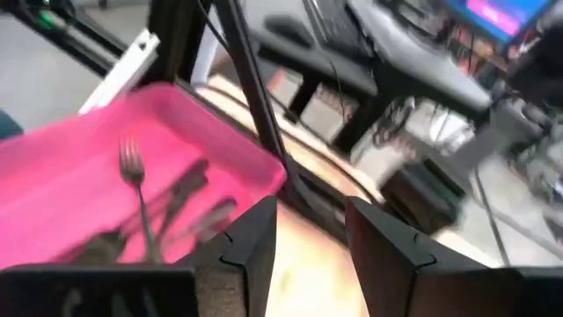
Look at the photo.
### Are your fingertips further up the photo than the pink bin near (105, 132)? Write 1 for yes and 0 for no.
0

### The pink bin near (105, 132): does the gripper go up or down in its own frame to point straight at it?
down

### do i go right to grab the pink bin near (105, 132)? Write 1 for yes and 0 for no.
0

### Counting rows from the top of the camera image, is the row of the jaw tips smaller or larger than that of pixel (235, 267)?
smaller

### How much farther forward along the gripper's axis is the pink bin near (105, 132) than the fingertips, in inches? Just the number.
7.3

